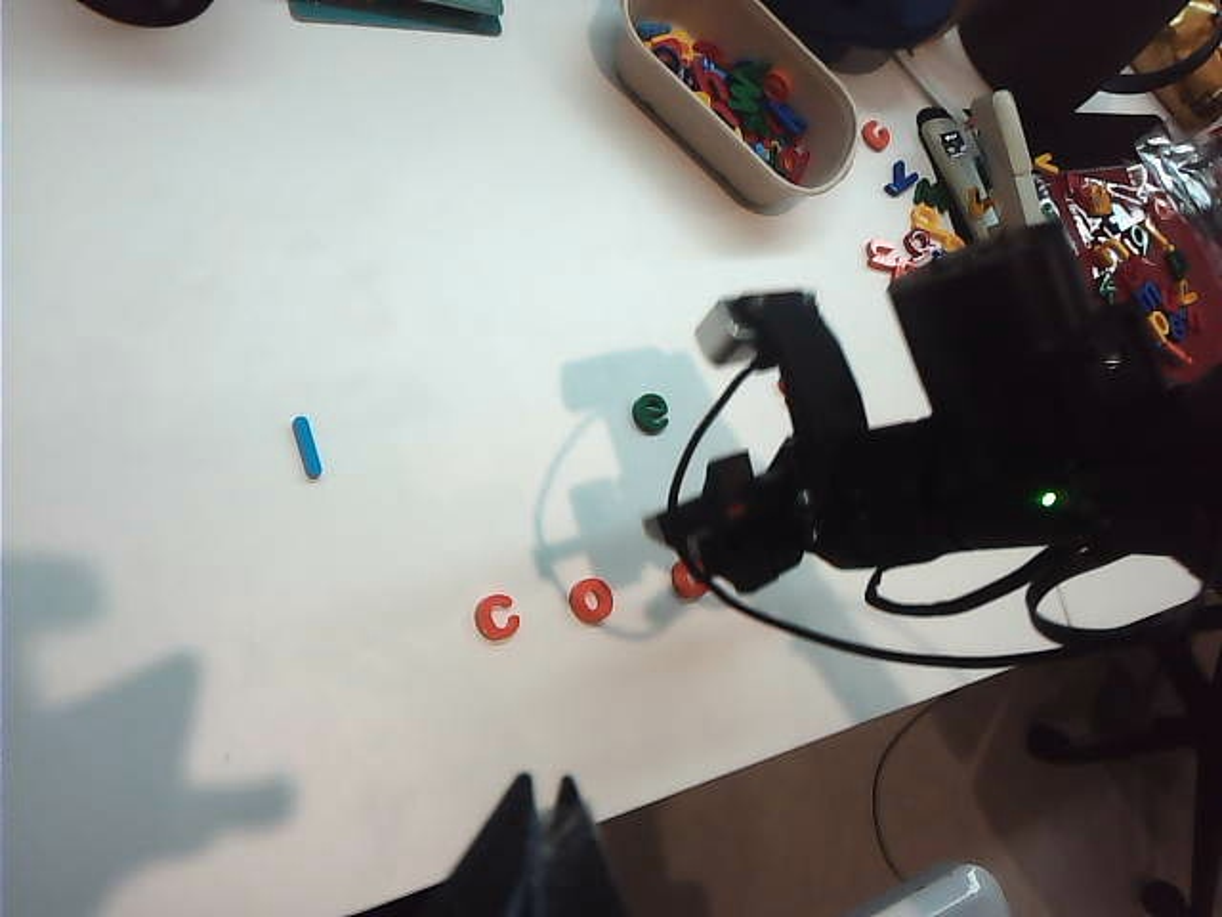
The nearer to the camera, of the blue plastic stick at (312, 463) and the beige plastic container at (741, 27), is the blue plastic stick.
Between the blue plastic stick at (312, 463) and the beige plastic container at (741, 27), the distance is 42.4cm.
